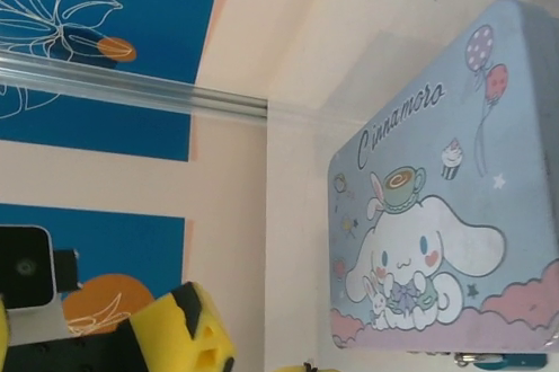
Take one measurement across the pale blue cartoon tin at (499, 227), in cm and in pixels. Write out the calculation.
Physical size ≈ 12.8 cm
Opposite edges: (499, 1), (499, 353)
Size in pixels = 353 - 1 = 352 px
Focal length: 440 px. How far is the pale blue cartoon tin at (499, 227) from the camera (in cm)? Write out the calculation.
Depth = focal length * physical size / size in pixels = 440 * 12.8 / 352 = 16.0 cm
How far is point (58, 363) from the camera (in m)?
0.20
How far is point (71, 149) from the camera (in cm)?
74.9
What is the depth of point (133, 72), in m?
0.78
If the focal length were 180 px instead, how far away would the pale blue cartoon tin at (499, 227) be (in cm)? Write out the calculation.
Depth = focal length * physical size / size in pixels = 180 * 12.8 / 352 = 6.5 cm
